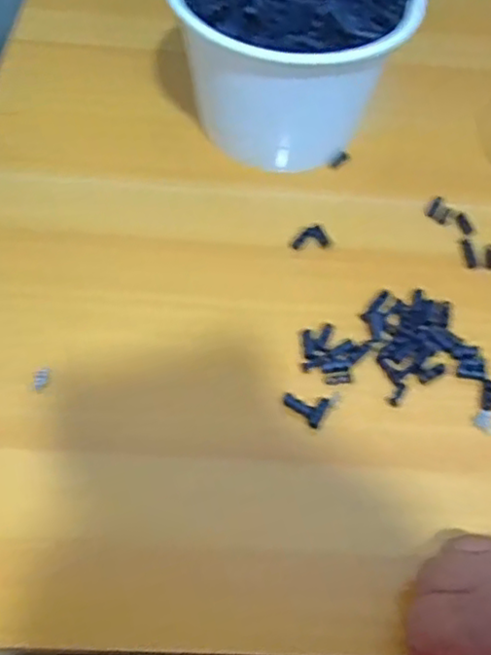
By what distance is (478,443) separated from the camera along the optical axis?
1.266 feet

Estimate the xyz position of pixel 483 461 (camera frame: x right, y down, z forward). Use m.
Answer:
(0.135, 0.076, 0.381)

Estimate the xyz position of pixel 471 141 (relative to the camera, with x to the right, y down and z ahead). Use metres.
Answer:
(0.179, -0.147, 0.524)

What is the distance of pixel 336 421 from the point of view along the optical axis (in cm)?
38.3

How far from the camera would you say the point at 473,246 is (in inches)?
18.13

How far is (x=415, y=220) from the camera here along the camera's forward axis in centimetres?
47.5

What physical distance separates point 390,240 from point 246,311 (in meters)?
0.117

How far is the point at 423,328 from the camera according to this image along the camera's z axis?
0.419m

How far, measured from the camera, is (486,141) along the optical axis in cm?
52.0

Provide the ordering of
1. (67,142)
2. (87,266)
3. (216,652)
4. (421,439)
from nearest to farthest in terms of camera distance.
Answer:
1. (216,652)
2. (421,439)
3. (87,266)
4. (67,142)

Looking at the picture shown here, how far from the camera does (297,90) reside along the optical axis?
1.515ft

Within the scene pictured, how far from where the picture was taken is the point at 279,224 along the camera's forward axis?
464 millimetres

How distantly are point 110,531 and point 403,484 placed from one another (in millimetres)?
157

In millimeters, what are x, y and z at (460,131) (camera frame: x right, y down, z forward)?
(172, -157, 529)

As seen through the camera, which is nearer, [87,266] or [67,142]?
[87,266]

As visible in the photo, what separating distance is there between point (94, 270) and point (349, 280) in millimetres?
166

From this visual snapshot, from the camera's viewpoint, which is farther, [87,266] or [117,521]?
[87,266]

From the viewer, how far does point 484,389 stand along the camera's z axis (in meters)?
0.402

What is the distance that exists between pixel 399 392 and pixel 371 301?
0.214 feet

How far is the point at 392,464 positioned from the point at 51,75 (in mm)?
405

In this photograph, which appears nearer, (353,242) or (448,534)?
(448,534)

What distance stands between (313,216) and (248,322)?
9.9 centimetres

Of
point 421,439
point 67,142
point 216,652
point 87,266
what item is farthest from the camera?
point 67,142
